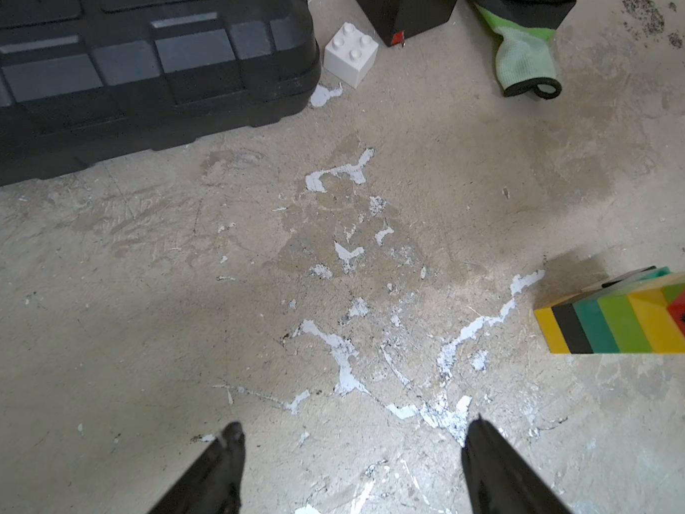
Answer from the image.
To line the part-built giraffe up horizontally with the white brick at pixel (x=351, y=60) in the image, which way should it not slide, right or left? right
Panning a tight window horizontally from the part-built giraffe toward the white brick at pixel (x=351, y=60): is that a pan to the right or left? left
